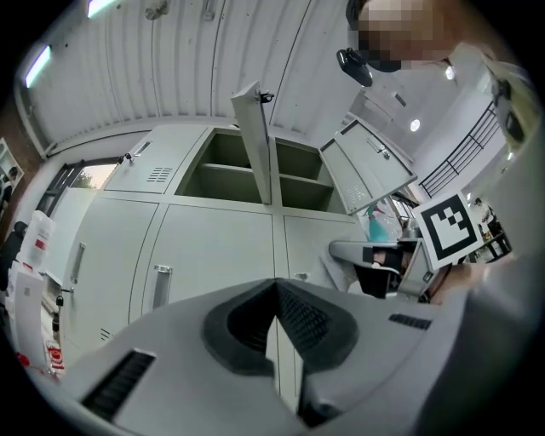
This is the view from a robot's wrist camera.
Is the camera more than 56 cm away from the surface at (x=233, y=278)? Nope
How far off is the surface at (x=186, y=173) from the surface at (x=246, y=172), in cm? 21.2 cm
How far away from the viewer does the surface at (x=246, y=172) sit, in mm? Around 469 mm.
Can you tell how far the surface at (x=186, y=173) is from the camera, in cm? Approximately 33.5 cm.
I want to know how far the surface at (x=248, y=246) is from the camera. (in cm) 26.7 cm or so.
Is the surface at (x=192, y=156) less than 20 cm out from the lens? Nope
